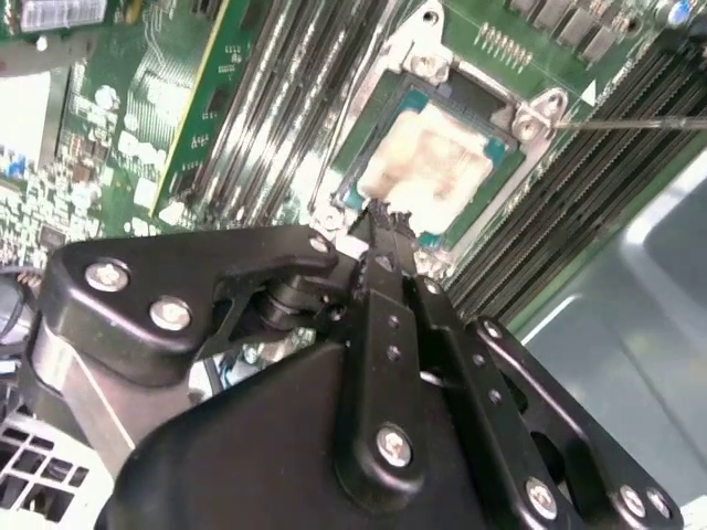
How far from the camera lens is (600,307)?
0.185m

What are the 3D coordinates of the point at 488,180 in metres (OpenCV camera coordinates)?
(0.056, -0.034, 0.178)

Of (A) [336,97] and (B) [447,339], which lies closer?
(B) [447,339]

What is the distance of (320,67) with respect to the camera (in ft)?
0.518

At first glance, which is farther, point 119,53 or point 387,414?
point 119,53

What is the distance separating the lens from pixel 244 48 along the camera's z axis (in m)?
0.146

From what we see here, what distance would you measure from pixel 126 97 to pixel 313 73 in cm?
7.3

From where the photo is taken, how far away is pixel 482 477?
2.82 inches

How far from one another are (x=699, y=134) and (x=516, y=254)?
0.081m

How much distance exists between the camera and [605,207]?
0.183 metres

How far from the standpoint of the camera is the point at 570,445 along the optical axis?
9.5 centimetres

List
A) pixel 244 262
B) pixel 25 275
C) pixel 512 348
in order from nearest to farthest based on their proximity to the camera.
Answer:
1. pixel 244 262
2. pixel 512 348
3. pixel 25 275

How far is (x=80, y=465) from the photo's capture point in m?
0.222

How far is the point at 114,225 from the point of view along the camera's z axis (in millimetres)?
198

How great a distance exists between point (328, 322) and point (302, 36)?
10.3 centimetres

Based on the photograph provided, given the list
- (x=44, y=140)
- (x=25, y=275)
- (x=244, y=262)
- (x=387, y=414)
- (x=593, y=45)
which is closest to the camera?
(x=387, y=414)

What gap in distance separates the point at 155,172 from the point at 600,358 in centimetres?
19.8

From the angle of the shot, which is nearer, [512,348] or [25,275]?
[512,348]

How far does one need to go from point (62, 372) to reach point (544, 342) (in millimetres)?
195

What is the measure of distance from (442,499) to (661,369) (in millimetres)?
125

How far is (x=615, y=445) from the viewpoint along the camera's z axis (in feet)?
0.308

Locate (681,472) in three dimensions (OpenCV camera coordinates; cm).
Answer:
(10.0, 6.3, 13.1)

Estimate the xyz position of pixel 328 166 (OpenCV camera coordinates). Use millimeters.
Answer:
(-9, -39, 177)
